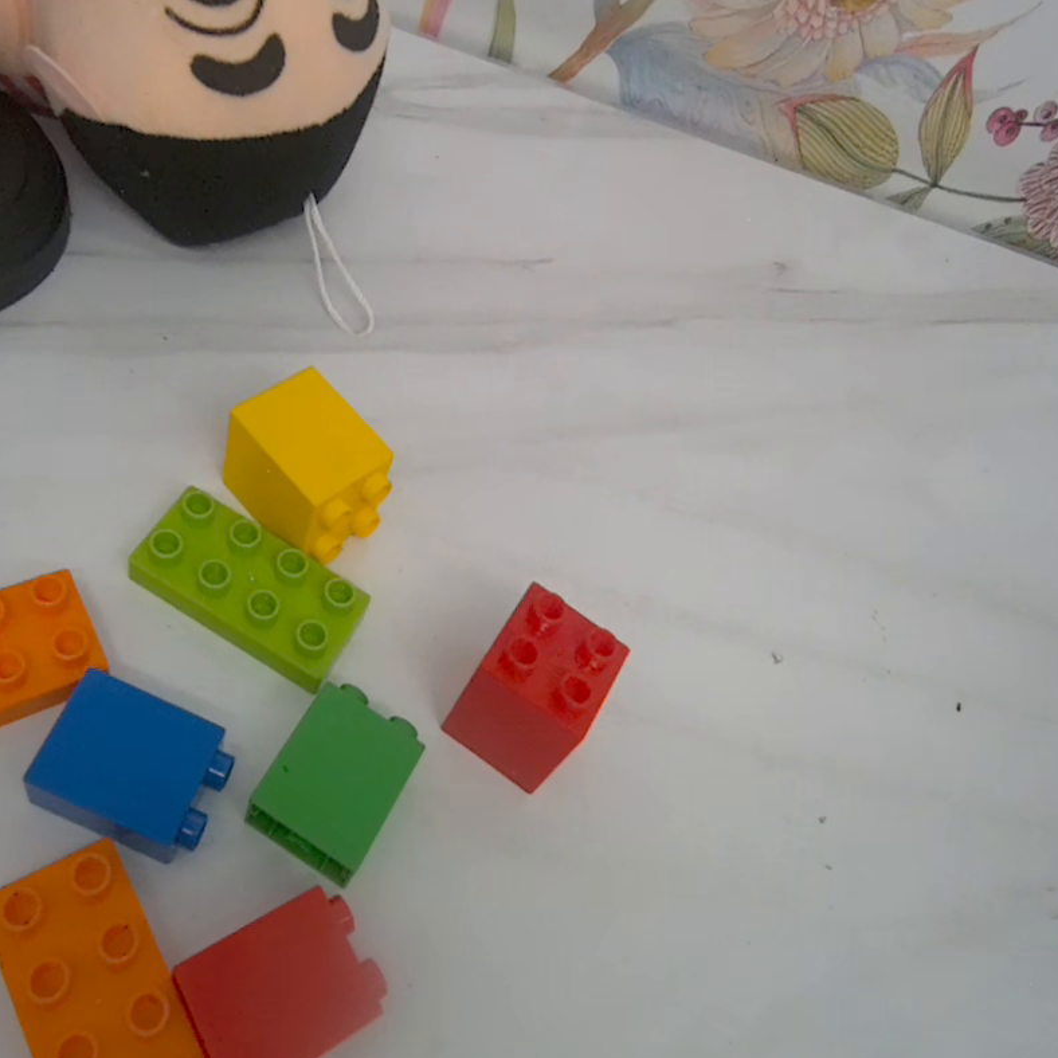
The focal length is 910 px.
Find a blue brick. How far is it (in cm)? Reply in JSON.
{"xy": [130, 761], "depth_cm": 21.9}
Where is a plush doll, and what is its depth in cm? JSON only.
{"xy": [207, 32], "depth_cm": 25.6}
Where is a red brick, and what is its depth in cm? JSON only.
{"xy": [282, 1015], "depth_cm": 20.1}
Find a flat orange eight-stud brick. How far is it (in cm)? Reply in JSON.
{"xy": [91, 1008], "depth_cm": 19.8}
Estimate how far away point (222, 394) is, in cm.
30.0
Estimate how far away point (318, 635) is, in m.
0.25
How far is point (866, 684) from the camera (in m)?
0.30
